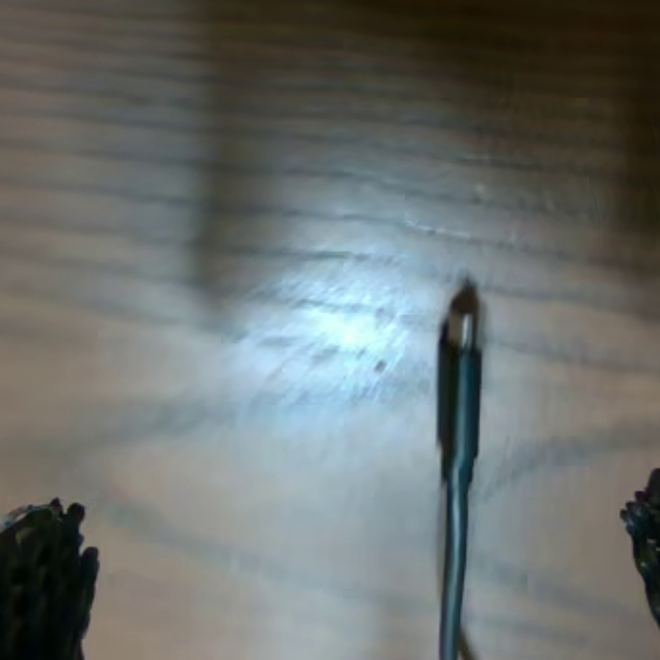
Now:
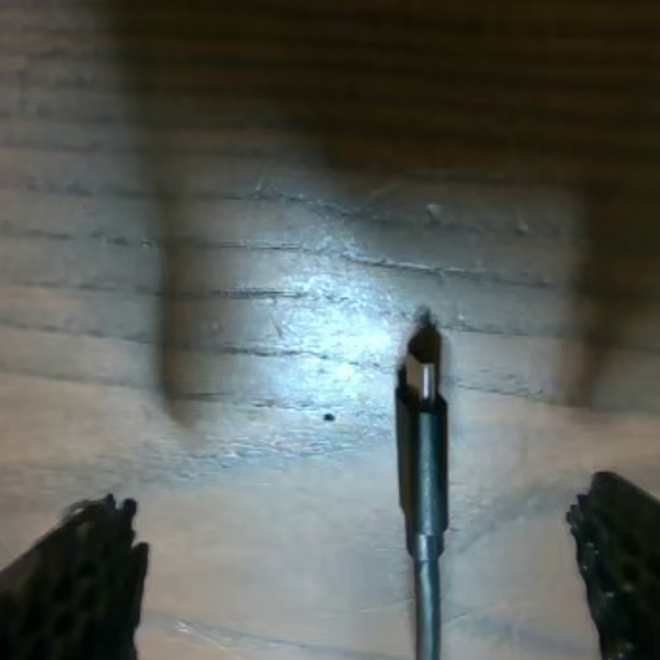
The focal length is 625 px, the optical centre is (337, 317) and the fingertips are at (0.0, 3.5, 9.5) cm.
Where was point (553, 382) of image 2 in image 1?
[571, 343]
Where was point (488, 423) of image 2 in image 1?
[515, 377]
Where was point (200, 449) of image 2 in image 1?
[265, 392]
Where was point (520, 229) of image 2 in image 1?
[547, 208]
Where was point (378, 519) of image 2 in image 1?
[417, 463]
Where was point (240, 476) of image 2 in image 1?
[298, 418]
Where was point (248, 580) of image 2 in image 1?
[295, 519]
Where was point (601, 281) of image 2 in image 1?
[613, 255]
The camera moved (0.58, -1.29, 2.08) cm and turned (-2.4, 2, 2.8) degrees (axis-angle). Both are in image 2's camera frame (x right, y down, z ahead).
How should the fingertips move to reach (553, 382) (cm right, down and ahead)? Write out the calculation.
In image 1: (571, 343)
Lens distortion: small
Corrected for the turn = (571, 343) rotated by (2.4, -2, -2.8) degrees = (547, 306)
Disparity in y = 306 − 382 = -76 px
Pixels from centre = 306 − 317 = -11 px
Depth = (focal length × move down − pixels from centre × move ahead) ÷ disparity = (625 × (-1.29) − (-11) × 2.08) ÷ (-76) = (-806.25 − (-22.88)) ÷ (-76) = -783.37 ÷ (-76) = 10.3 cm
Right of the camera = (x − centre x) × depth ÷ focal length = (553 − 337) × 10.3 ÷ 625 = 3.6 cm
Down from the camera = (y − centre y) × depth ÷ focal length = (382 − 317) × 10.3 ÷ 625 = 1.1 cm
From the fingertips = (right, down, depth) − fingertips = (3.6, 1.1, 10.3) − (0.0, 3.5, 9.5) = (3.6, -2.4, 0.8) cm
If I closed now, would that point be between the fingertips? no
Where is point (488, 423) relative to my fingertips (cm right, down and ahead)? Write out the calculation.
In image 1: (515, 377)
Lens distortion: small
Corrected for the turn = (515, 377) rotated by (2.4, -2, -2.8) degrees = (493, 342)
Disparity in y = 342 − 423 = -81 px
Pixels from centre = 342 − 317 = 25 px
Depth = (focal length × move down − pixels from centre × move ahead) ÷ disparity = (625 × (-1.29) − 25 × 2.08) ÷ (-81) = (-806.25 − 52) ÷ (-81) = -858.25 ÷ (-81) = 10.6 cm
Right of the camera = (x − centre x) × depth ÷ focal length = (488 − 337) × 10.6 ÷ 625 = 2.6 cm
Down from the camera = (y − centre y) × depth ÷ focal length = (423 − 317) × 10.6 ÷ 625 = 1.8 cm
From the fingertips = (right, down, depth) − fingertips = (2.6, 1.8, 10.6) − (0.0, 3.5, 9.5) = (2.6, -1.7, 1.1) cm
If I closed now, would that point be between the fingertips? no
